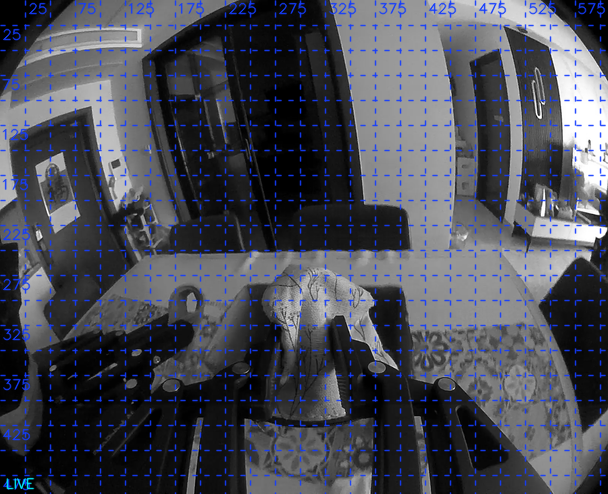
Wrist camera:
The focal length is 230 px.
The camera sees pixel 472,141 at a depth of two hundred forty-five centimetres.
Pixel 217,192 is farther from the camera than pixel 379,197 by forty centimetres.
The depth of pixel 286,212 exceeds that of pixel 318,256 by one hundred seven centimetres.
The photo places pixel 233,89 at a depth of one hundred twenty-five centimetres.
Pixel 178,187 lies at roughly one hundred seventy-five centimetres from the camera.
